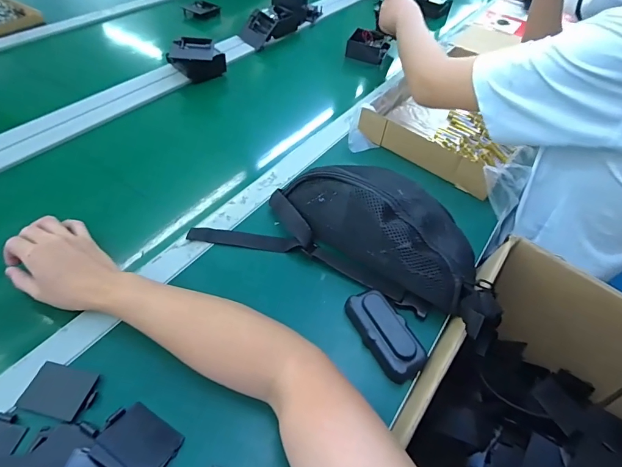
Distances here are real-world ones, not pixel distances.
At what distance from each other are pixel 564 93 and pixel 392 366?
419 mm

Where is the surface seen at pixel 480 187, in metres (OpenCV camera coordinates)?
(0.264, -0.072, 0.598)

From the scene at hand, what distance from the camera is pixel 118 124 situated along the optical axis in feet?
2.33

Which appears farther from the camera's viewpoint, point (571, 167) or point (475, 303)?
point (571, 167)

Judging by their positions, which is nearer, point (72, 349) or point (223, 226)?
point (72, 349)

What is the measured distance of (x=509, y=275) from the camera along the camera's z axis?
1.814 ft

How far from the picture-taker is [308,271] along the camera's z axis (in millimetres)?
495

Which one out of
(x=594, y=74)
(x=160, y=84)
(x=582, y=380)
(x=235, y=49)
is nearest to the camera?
(x=594, y=74)

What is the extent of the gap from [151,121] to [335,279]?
524mm

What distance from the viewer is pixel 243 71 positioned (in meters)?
0.90

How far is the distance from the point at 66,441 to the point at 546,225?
70.0cm

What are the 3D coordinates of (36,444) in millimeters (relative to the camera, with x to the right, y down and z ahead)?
(-242, 185, 341)

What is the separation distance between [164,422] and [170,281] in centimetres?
16.4

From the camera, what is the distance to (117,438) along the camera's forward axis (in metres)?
0.35

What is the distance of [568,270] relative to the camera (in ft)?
1.57

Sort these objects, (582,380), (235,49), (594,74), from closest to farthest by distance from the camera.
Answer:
(594,74) → (582,380) → (235,49)

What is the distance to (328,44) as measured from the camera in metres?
1.28

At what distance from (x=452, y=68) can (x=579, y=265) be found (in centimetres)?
38.8

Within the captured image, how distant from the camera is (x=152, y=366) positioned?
15.79 inches

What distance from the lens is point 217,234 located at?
20.30 inches

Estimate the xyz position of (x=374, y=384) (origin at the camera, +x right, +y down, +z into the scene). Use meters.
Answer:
(0.068, 0.161, 0.410)

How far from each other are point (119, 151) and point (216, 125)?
0.23 m
